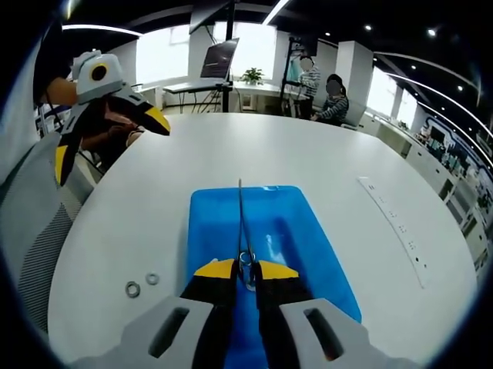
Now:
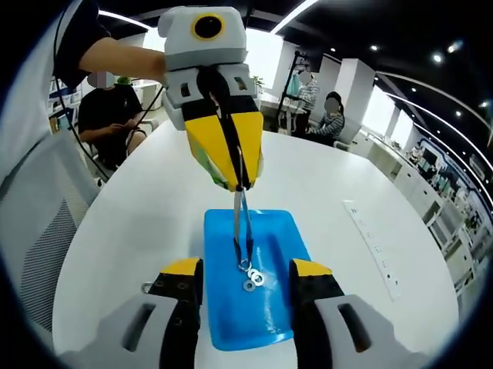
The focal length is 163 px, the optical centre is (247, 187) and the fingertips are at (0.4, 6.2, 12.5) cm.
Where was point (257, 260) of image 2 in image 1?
[267, 248]
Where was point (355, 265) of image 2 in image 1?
[380, 248]
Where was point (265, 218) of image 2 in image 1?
[273, 196]
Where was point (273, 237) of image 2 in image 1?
[283, 216]
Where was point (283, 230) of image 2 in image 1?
[294, 208]
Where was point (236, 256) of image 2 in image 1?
[238, 245]
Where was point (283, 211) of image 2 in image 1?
[292, 187]
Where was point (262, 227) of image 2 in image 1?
[270, 206]
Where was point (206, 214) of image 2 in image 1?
[193, 195]
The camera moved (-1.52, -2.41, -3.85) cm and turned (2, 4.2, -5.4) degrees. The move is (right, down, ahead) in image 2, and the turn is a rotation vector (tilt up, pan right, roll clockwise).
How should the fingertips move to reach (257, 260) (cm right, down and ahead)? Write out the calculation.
In image 1: (267, 248)
Lens distortion: small
Corrected for the turn = (267, 248) rotated by (-2, -4.2, 5.4) degrees = (249, 255)
Shift in x = 249 - 257 = -8 px, too small to triangulate
Depth ≈ 21.3 cm
Right of the camera ≈ 1.4 cm
Down from the camera ≈ 10.4 cm
Offset = (right, down, depth) - fingertips = (1.4, 10.4, 21.3) - (0.4, 6.2, 12.5) = (1.0, 4.2, 8.8) cm
Would closing now pinch that exact spot? no
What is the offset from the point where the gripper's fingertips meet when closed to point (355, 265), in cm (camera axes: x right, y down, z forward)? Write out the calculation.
In image 1: (380, 248)
Lens distortion: too large to triangulate
Depth ≈ 22.6 cm
Right of the camera ≈ 19.9 cm
Down from the camera ≈ 14.5 cm
Offset = (right, down, depth) - fingertips = (19.9, 14.5, 22.6) - (0.4, 6.2, 12.5) = (19.5, 8.3, 10.1) cm
Would closing now pinch that exact spot? no
